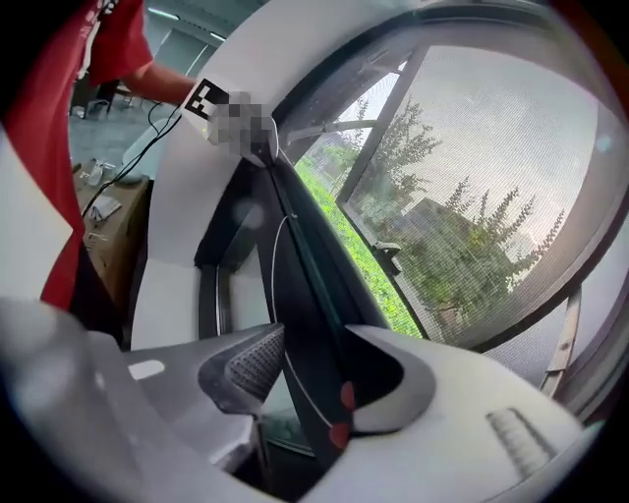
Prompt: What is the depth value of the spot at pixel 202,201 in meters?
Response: Its depth is about 0.461 m.

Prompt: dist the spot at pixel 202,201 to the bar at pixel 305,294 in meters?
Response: I get 0.560 m.

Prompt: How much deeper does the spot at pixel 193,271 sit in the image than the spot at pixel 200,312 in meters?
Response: 0.102 m.

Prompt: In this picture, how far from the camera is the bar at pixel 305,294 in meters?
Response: Around 0.122 m.

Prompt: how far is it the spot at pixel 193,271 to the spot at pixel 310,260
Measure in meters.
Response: It's about 0.820 m.

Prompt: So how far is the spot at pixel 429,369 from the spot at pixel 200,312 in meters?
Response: approx 0.787 m

